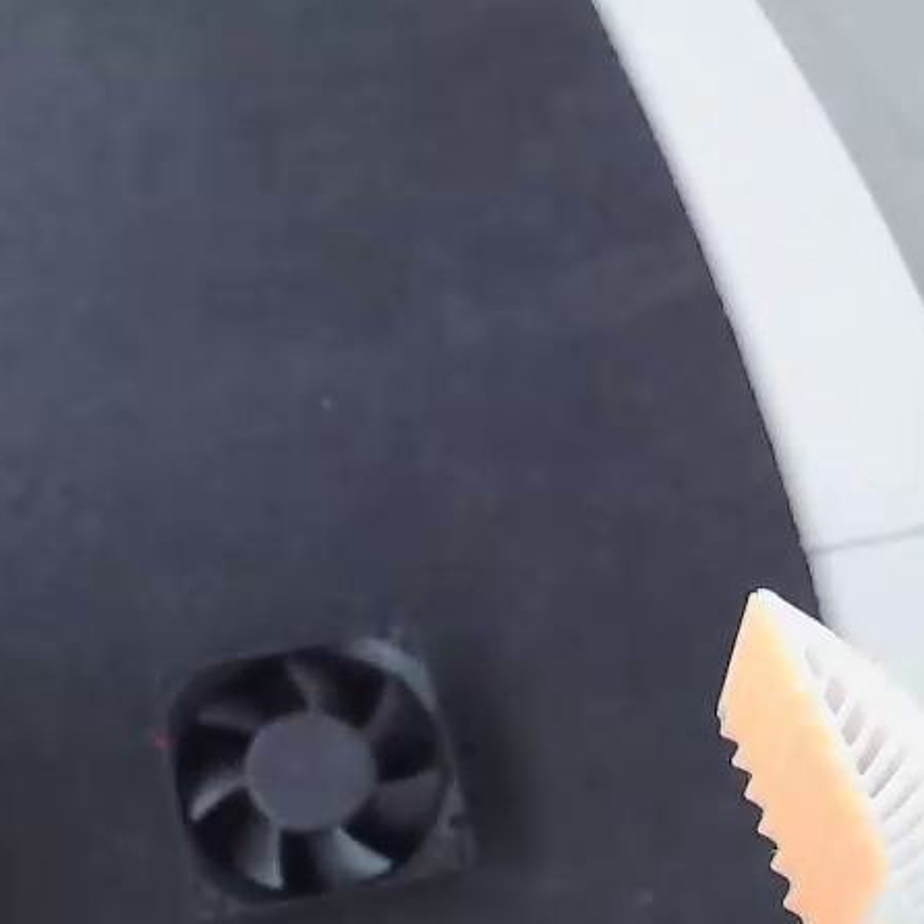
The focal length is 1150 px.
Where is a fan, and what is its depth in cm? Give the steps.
Pixel: (311, 767)
Edges: (181, 799), (443, 743)
Size in pixels = √((443 − 181)² + (799 − 743)²) = 268 px
True size ≈ 9.0 cm
Depth = focal length × true size ÷ size in pixels = 1150 × 9.0 ÷ 268 = 38.6 cm
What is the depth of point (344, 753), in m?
0.372
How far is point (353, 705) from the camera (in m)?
0.382
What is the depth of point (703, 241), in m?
0.528
